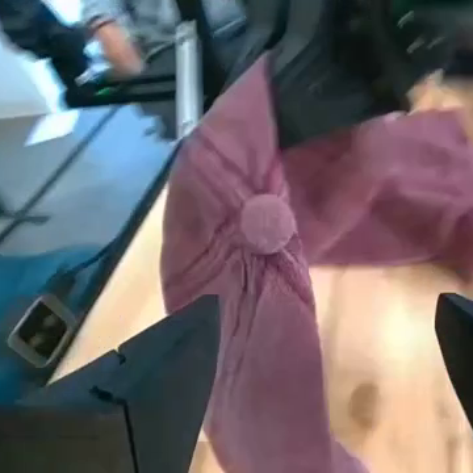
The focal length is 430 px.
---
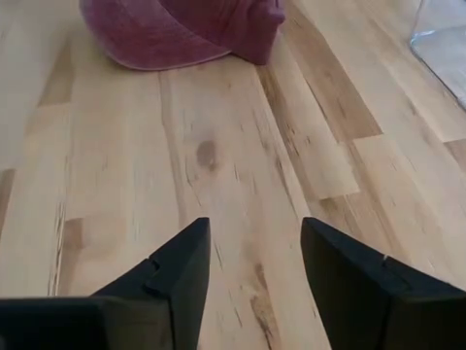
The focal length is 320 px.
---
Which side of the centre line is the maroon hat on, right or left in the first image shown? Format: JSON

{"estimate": "right"}

